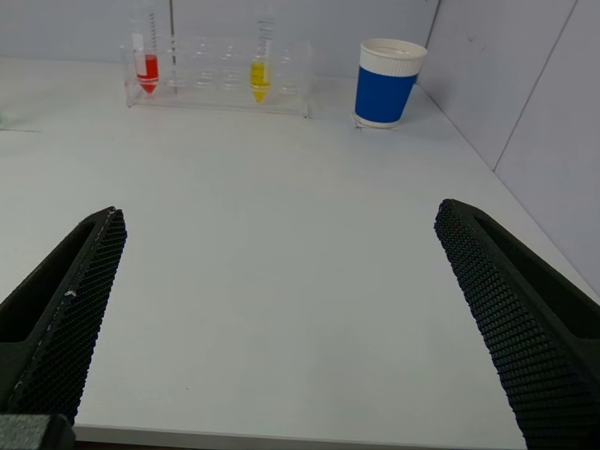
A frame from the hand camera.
the blue-sleeved paper cup at x=390, y=62 aperture needed: 6 centimeters
the blue-sleeved paper cup at x=390, y=62 length estimate: 11 centimeters
the blue-sleeved paper cup at x=390, y=62 z distance from camera: 46 centimeters
